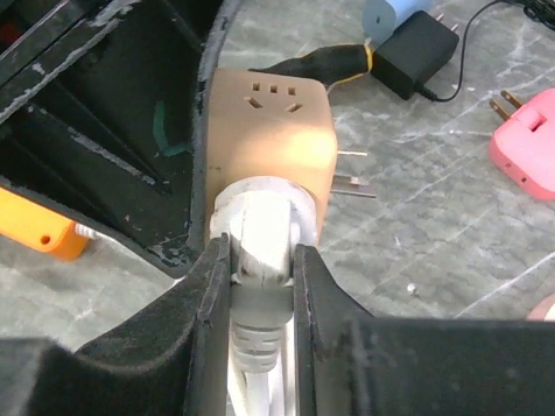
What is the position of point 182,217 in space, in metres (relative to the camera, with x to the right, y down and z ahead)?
(-0.029, 0.003, 0.156)

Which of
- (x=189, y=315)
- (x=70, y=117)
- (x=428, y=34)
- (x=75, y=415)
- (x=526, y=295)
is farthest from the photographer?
(x=428, y=34)

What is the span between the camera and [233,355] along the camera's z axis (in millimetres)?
159

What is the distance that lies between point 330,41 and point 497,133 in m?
0.133

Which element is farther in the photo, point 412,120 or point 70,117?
point 412,120

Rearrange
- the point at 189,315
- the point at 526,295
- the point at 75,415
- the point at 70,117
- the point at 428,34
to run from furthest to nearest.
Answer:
the point at 428,34
the point at 526,295
the point at 70,117
the point at 189,315
the point at 75,415

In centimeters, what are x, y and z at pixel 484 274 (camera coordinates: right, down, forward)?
(12.3, 3.9, 29.9)

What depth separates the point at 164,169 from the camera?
14.6cm

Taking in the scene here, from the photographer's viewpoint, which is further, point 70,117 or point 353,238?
point 353,238

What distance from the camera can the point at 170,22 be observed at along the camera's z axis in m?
0.118

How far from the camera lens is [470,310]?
0.293m

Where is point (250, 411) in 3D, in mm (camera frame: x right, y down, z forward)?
(-9, 69, 174)

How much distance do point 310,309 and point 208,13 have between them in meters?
0.070

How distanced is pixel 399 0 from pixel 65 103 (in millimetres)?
255

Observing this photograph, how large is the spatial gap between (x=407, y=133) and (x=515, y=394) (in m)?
0.315

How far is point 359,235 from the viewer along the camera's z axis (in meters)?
0.311

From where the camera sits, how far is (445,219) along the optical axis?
0.312m

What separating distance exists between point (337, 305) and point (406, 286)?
215mm

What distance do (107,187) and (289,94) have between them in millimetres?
68

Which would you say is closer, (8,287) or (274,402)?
(274,402)

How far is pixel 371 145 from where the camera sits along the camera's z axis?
1.086 ft

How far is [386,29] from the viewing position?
1.107 ft

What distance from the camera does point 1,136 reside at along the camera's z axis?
12.7cm
